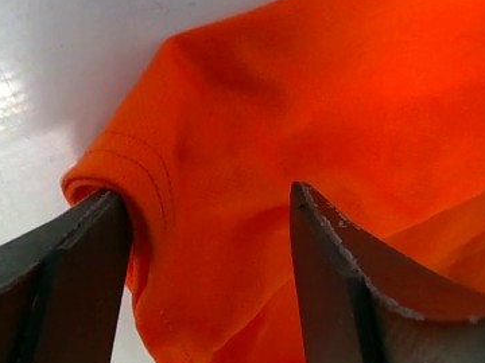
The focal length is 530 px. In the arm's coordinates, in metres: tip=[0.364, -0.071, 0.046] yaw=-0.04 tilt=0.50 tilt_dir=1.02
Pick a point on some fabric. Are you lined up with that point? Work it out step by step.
Fabric: pixel (466, 88)
Where the gripper would land: (195, 151)
Offset right in the picture ≈ 0.105 m
Offset up in the picture ≈ 0.010 m
Picture right, in the arm's axes = (cos(yaw), sin(yaw)) = (cos(-0.04), sin(-0.04)) = (0.999, -0.040)
Picture up, in the arm's axes = (-sin(yaw), cos(yaw)) = (0.040, 0.999)
Move = offset right · picture right + offset up · picture up = 0.105 · (0.999, -0.040) + 0.010 · (0.040, 0.999) = (0.105, 0.006) m
Target = tip + move = (0.364, -0.071) + (0.105, 0.006) = (0.469, -0.065) m
Length of the move = √(0.105² + 0.006²) = 0.105 m
Lined up (within 0.02 m)? 0.105 ≥ 0.02, so no
